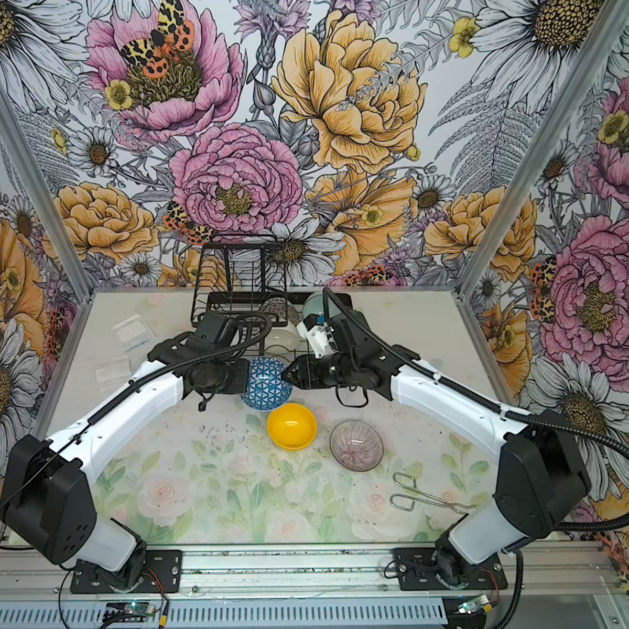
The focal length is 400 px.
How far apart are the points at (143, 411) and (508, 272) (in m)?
1.025
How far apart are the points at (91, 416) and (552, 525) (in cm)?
54.4
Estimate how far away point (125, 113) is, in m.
0.881
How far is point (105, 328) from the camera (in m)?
1.129
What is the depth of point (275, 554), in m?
0.790
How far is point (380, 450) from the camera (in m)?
0.862
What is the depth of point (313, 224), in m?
1.103
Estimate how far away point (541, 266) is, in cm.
95.0
